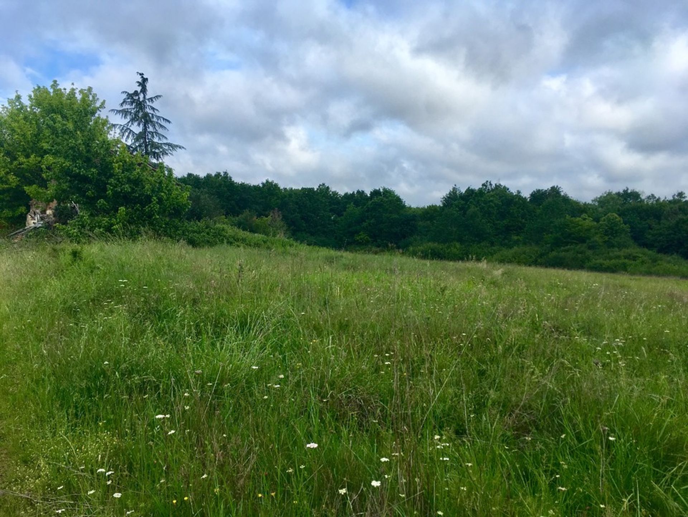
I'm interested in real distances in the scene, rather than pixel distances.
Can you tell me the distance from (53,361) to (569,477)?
4.43m

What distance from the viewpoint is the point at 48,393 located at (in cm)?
371

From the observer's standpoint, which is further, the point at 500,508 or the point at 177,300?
the point at 177,300

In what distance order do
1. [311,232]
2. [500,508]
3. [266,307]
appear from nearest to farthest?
[500,508] → [266,307] → [311,232]

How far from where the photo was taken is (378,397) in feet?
11.7

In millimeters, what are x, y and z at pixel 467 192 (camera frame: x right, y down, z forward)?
(20605, -10973, 72062)

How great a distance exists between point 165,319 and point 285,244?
824 inches

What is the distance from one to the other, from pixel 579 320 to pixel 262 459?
5.05 m

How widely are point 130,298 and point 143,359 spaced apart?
91.1 inches

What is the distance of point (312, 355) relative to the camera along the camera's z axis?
415 centimetres

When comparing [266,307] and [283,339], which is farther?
[266,307]

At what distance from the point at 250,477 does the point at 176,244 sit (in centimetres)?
954

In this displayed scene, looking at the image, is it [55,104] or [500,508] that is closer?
[500,508]

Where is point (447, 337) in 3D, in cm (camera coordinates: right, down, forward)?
(114, 87, 479)

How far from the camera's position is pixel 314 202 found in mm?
74500

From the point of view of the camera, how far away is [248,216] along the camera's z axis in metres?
57.8

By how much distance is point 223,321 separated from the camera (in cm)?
538

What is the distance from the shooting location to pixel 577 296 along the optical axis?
821cm

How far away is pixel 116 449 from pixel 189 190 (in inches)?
826

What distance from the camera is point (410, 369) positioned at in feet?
12.9

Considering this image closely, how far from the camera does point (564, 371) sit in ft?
12.5

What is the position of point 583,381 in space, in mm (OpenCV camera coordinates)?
(1894, 967, 3418)

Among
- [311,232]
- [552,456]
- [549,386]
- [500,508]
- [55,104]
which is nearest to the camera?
[500,508]
